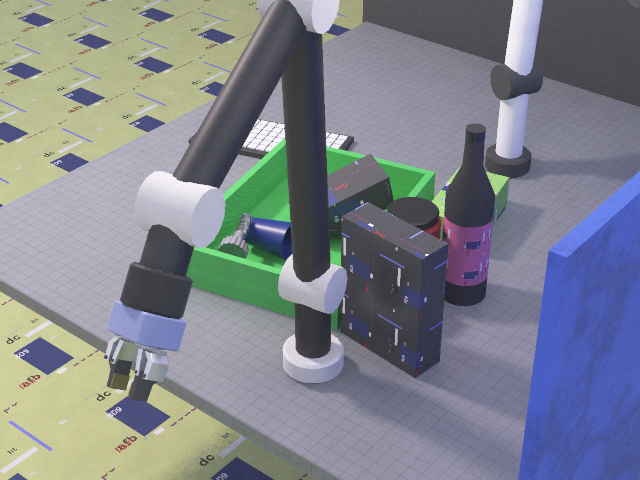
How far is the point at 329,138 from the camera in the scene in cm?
225.9

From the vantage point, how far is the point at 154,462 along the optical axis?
258.2 cm

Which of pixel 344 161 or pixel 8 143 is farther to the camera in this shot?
pixel 8 143

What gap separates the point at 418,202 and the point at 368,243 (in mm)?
206

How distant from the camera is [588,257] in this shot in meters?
1.141

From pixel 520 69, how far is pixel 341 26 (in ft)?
8.717

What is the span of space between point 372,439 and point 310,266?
0.253 meters

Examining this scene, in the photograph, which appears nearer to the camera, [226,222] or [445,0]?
[226,222]

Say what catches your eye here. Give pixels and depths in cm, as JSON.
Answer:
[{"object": "box", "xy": [357, 189], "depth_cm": 191.8}, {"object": "bolt", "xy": [236, 241], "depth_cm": 183.8}]

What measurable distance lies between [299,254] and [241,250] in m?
0.287

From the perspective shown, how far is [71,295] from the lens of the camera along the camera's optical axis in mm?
1854

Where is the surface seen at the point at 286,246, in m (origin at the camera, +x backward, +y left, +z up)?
(-1.950, 0.057, -0.011)

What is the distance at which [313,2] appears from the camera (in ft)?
4.318

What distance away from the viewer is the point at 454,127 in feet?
7.652

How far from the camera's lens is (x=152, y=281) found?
1.227 meters

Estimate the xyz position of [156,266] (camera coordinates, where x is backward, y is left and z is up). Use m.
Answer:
(-1.237, 0.177, -0.029)

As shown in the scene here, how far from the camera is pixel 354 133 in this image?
2311 mm

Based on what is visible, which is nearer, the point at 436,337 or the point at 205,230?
the point at 205,230
